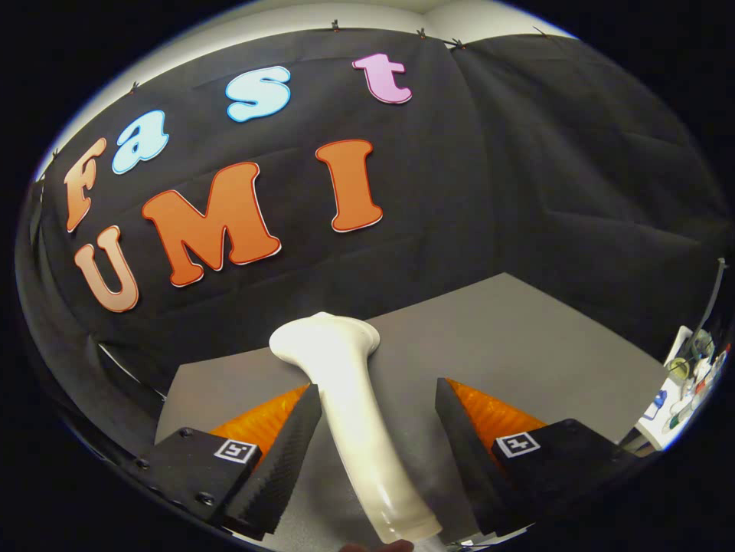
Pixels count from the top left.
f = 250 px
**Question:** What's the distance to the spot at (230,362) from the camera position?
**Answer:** approx. 30 centimeters

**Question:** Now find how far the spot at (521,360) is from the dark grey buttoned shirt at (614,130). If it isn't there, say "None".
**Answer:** None

